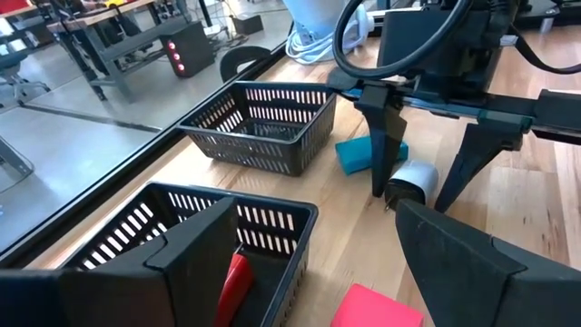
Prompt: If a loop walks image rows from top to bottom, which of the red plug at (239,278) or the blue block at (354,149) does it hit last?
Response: The red plug.

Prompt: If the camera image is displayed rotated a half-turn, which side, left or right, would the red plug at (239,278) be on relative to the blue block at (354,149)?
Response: Right.

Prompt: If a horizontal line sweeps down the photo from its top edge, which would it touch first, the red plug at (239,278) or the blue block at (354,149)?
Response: The blue block.

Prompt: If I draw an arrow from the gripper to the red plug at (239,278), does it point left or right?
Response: Left.

